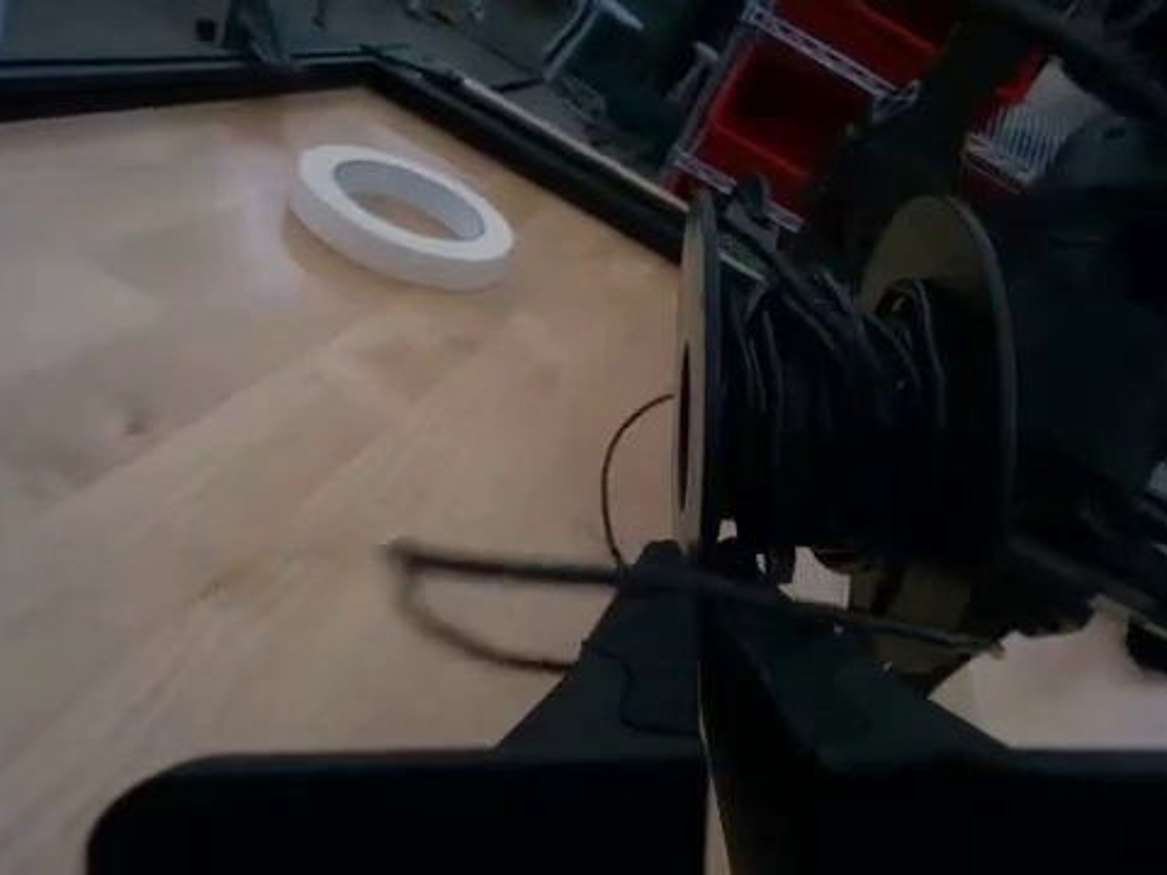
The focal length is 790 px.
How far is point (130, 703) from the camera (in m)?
0.174
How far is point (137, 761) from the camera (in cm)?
16.6
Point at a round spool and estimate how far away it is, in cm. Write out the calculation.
Location: (455, 263)
Endpoints: (296, 183), (508, 254)
Apparent size = √((508 - 296)² + (254 - 183)²) = 224 px
Actual size ≈ 10.5 cm
Depth = focal length · actual size / apparent size = 790 · 10.5 / 224 = 37.0 cm
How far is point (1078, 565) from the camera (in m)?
0.191
